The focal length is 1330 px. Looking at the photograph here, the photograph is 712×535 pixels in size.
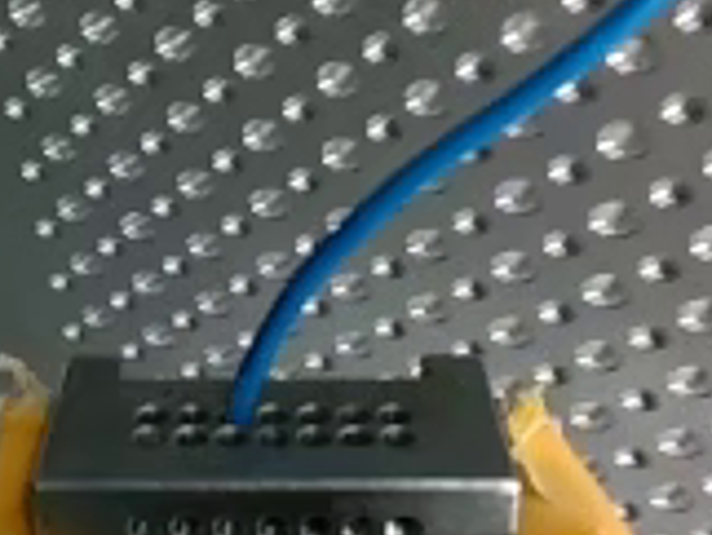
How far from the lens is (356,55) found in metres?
0.276

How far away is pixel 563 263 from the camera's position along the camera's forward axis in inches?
11.42

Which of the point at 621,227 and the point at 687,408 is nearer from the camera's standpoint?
the point at 621,227

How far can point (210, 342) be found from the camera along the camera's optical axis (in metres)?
0.361

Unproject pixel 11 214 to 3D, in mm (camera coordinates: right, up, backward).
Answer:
(-95, 15, -360)

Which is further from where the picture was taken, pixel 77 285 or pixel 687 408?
pixel 77 285

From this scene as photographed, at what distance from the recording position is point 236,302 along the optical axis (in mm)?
345

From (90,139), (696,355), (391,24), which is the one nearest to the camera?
(391,24)

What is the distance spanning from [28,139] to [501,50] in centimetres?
13.6

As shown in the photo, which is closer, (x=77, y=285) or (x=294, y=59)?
(x=294, y=59)

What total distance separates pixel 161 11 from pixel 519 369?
11.8 cm

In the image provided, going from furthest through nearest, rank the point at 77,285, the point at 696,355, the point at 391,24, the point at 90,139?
the point at 77,285 → the point at 90,139 → the point at 696,355 → the point at 391,24

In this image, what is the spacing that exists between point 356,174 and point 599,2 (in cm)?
7.2

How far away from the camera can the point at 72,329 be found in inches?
15.18

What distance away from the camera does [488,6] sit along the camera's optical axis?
0.255 meters

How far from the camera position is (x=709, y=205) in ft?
0.870

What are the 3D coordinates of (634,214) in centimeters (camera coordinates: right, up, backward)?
(5.6, 1.1, -27.4)

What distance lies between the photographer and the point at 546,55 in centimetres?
25.7

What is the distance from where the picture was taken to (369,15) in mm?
268

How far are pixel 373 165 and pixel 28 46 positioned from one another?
9.0 cm

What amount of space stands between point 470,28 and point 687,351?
86 millimetres

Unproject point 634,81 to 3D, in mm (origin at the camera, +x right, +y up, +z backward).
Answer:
(52, 35, -254)

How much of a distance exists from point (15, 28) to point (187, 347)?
0.102 meters
